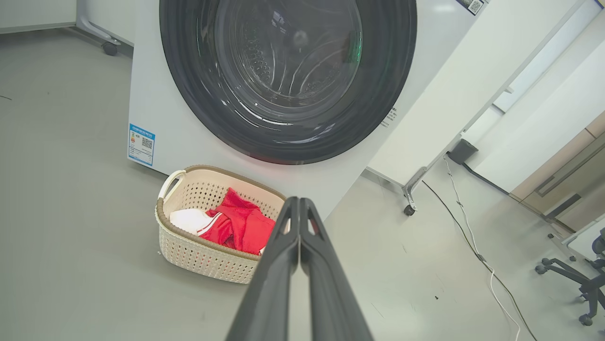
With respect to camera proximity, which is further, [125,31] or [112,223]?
[125,31]

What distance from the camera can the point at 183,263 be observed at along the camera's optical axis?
439 millimetres

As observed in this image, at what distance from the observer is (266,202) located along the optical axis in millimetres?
568

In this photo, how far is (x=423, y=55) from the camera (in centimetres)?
43.1

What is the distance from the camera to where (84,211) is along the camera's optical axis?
1.438ft

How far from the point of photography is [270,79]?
0.48 meters

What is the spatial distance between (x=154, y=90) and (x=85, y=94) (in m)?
0.38

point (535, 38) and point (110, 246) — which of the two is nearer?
point (110, 246)

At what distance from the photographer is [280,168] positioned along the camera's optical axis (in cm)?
59.0

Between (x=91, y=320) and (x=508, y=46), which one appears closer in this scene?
(x=91, y=320)

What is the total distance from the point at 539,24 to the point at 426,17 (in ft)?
2.41

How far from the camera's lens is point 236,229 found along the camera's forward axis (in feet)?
1.58

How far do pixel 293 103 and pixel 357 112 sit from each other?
0.14 metres

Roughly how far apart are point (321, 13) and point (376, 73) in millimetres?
148

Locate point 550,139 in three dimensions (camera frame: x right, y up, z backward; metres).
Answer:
(2.571, 0.433, -2.289)

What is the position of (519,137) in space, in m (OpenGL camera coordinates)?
(2.204, 0.453, -2.278)

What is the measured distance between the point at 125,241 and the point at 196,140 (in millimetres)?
255

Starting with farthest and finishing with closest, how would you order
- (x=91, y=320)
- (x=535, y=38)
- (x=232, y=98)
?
(x=535, y=38), (x=232, y=98), (x=91, y=320)

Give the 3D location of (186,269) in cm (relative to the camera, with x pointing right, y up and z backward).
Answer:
(-24.0, -18.2, -47.3)

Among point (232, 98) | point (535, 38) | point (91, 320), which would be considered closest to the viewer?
point (91, 320)

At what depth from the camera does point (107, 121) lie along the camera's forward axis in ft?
2.07

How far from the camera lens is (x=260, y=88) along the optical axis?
0.49 meters

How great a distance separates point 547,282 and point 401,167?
1.24 metres
